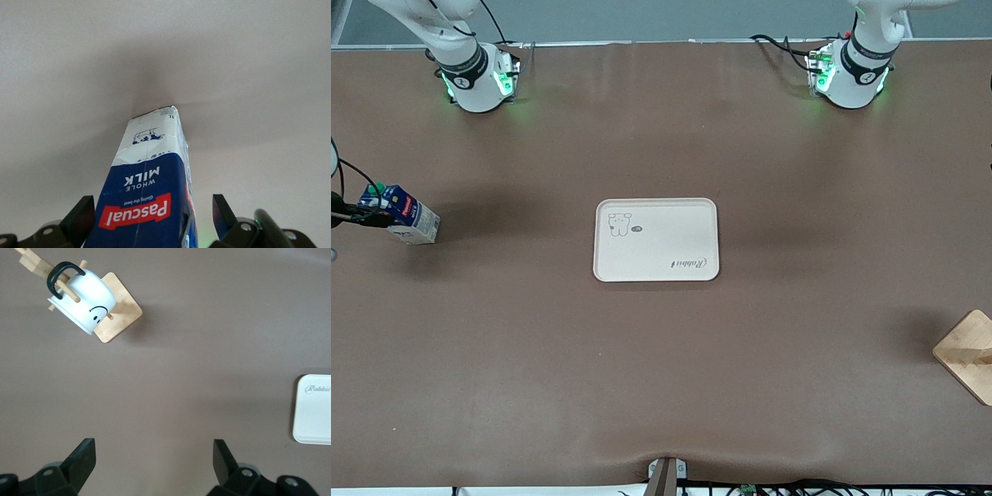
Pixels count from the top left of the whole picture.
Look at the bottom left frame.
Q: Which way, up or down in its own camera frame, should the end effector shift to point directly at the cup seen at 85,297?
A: up
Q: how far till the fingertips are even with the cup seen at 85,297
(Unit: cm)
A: 19.8cm
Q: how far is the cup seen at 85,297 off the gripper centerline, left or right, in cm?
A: 13.2cm to the left
